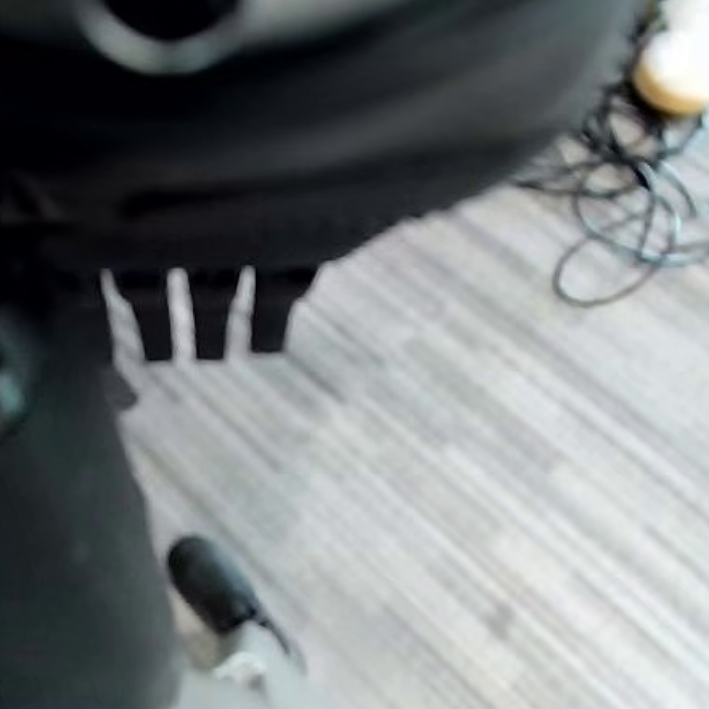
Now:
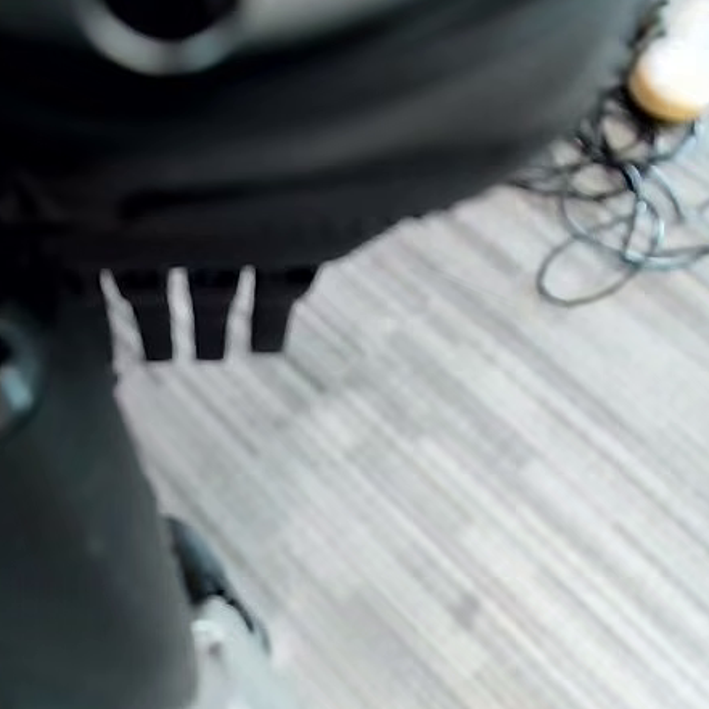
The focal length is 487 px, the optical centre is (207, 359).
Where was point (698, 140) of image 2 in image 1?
[706, 133]
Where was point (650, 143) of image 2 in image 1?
[658, 138]
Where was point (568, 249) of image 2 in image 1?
[582, 249]
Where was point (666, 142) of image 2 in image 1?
[674, 136]
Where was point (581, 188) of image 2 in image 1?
[593, 187]
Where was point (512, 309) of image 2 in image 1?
[529, 312]
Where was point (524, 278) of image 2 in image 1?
[541, 280]
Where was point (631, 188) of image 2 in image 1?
[643, 185]
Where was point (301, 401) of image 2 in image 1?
[321, 412]
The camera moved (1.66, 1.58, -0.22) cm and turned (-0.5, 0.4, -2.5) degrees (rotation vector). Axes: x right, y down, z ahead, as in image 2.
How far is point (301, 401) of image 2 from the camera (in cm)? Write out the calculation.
Match in image 1: (321, 412)
Lens distortion: small
With the camera's turn undone = (321, 412) rotated by (0.5, -0.4, 2.5) degrees = (315, 412)
Shift in x = 315 − 301 = 14 px
Pixels from centre = 315 − 207 = 108 px
Depth = (focal length × move right − pixels from centre × move ahead) / shift = (487 × 1.66 − 108 × (-0.22)) / 14 = (808.42 − (-23.76)) / 14 = 832.18 / 14 = 59.4 cm
